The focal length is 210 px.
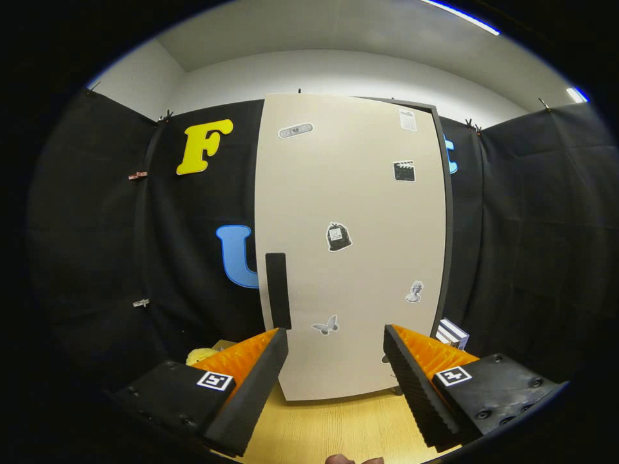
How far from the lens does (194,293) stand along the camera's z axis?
77.5 centimetres

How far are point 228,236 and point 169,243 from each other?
11.75 inches

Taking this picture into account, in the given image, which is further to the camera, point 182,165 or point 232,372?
point 182,165

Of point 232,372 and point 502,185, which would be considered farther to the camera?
point 502,185

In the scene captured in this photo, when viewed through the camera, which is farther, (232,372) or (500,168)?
(500,168)

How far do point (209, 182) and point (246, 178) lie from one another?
0.544 feet

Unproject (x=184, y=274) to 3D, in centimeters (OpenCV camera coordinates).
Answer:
(-53.4, 19.8, 76.8)

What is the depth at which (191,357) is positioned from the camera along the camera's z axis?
515 millimetres

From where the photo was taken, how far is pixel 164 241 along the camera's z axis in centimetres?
76.7

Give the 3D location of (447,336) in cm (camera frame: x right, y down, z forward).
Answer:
(42.3, 37.4, 47.8)

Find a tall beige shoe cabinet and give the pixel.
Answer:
(360, 258)

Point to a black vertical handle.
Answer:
(278, 290)

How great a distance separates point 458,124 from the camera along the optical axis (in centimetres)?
83.0

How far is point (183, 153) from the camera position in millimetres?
775

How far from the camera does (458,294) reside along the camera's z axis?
906 millimetres

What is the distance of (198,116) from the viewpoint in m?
0.778

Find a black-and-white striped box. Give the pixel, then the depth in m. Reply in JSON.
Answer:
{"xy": [452, 332], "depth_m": 0.488}

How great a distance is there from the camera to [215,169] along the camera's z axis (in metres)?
0.780

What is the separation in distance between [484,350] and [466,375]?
1316mm

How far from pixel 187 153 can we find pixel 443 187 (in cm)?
96.8
